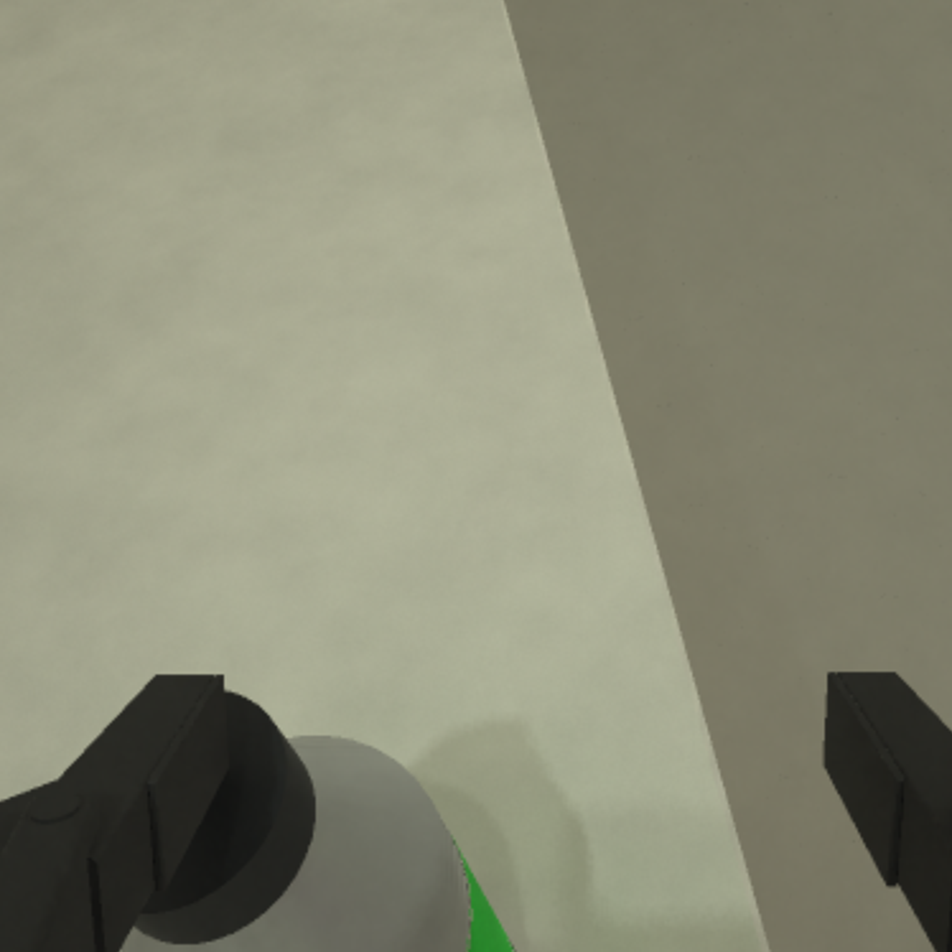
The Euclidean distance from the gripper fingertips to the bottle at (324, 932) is 45 millimetres.
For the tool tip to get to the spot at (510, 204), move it 6 millimetres to the left, 64 millimetres up and 330 millimetres forward.
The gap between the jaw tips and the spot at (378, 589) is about 198 millimetres.
